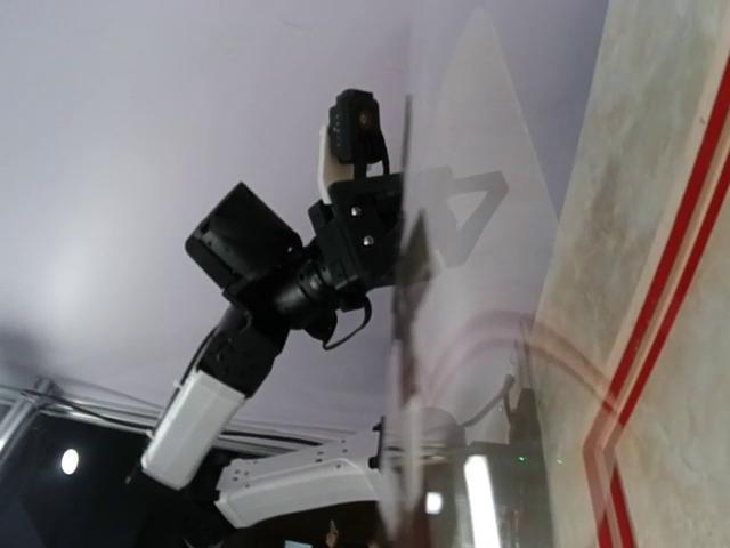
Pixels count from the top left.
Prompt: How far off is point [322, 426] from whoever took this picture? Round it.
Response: From where the picture was taken, point [322, 426] is about 87 centimeters away.

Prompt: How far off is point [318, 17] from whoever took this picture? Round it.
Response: From where the picture was taken, point [318, 17] is about 55 centimeters away.

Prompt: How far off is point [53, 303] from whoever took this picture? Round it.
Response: From where the picture was taken, point [53, 303] is about 82 centimeters away.

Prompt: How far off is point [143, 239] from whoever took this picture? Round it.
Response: From where the picture was taken, point [143, 239] is about 73 centimeters away.

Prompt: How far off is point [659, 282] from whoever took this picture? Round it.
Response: From where the picture was taken, point [659, 282] is about 32 centimeters away.

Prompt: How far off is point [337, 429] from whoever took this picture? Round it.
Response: From where the picture was taken, point [337, 429] is about 87 centimeters away.

